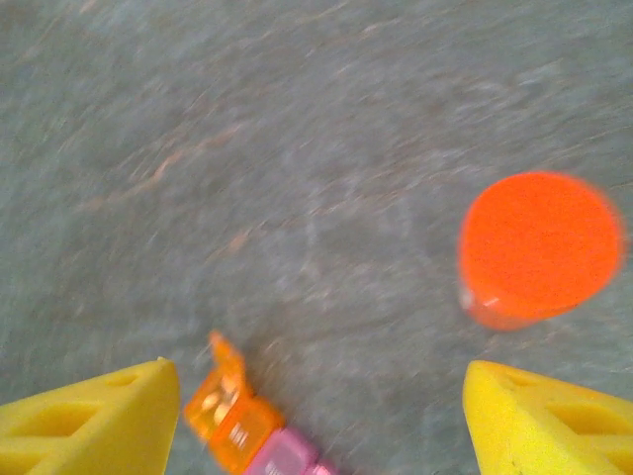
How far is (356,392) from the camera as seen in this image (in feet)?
0.80

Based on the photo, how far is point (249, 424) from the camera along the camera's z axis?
23.6 centimetres

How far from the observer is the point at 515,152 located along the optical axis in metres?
0.26

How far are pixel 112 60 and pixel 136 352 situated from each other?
321mm

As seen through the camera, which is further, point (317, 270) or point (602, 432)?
point (317, 270)

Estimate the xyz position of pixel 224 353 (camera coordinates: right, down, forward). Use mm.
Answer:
(-57, 70, 228)

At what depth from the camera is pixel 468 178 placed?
0.857ft

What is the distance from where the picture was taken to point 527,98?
0.27 m

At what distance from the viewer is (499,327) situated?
215 millimetres

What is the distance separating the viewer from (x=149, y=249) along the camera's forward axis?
12.92 inches

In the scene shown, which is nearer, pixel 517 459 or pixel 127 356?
pixel 517 459

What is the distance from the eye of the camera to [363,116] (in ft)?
0.99

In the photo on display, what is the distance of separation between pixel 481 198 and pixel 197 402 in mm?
221

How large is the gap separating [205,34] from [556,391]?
1.387ft

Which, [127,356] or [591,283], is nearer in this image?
[591,283]

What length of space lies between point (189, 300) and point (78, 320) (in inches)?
4.40

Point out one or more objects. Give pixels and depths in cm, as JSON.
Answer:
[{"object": "orange cylindrical plastic bottle", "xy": [539, 249], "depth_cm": 13.6}]

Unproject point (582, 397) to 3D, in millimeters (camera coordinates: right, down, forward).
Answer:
(49, 31, 72)
